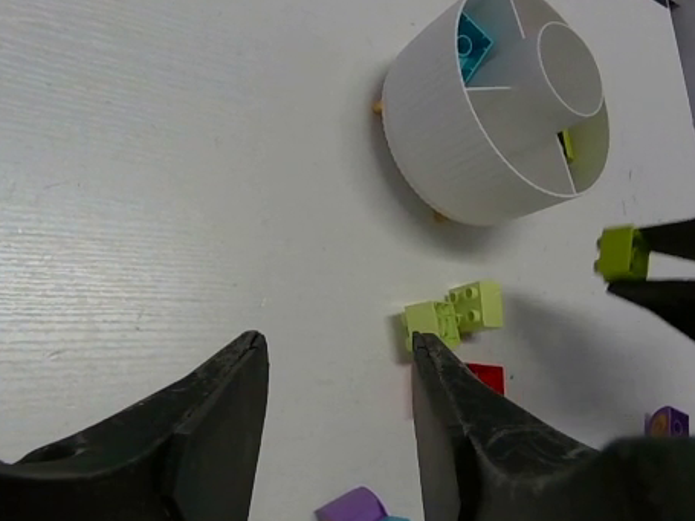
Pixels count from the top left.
- Pushing the lime green lego located at [623, 255] leftward: does that bring it nearer the image centre?
= yes
- Is the left half of the image free of the lime green lego located at [623, 255]?
= yes
